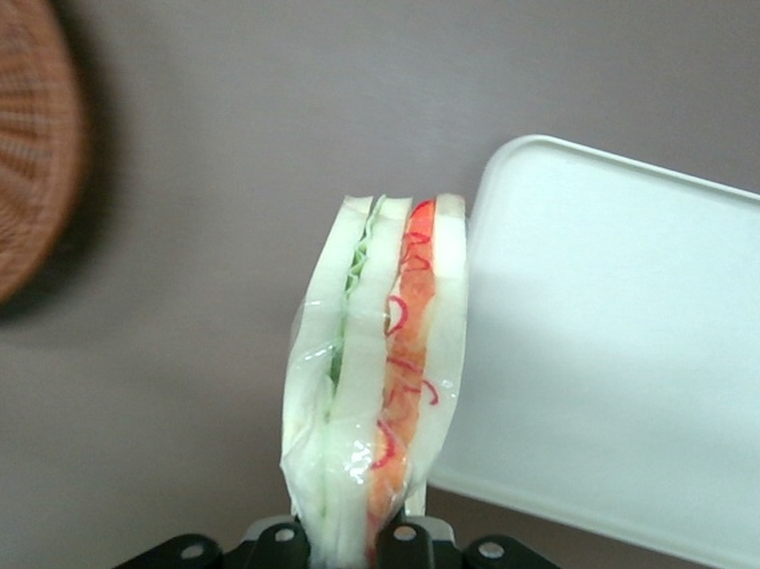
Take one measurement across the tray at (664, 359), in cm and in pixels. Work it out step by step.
Actual size ~ 27.1 cm
Opposite edges: (611, 536), (708, 182)
Size in the image = sqrt((708 - 611)**2 + (536 - 182)**2) = 367 px
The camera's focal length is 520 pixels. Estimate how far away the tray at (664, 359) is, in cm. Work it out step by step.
Distance = focal length * actual size / size in the image = 520 * 27.1 / 367 = 38.4 cm
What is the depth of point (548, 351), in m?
0.38
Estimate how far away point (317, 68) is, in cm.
35.2
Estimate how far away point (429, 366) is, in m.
0.14
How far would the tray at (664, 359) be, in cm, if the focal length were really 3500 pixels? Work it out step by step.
Distance = focal length * actual size / size in the image = 3500 * 27.1 / 367 = 258.4 cm
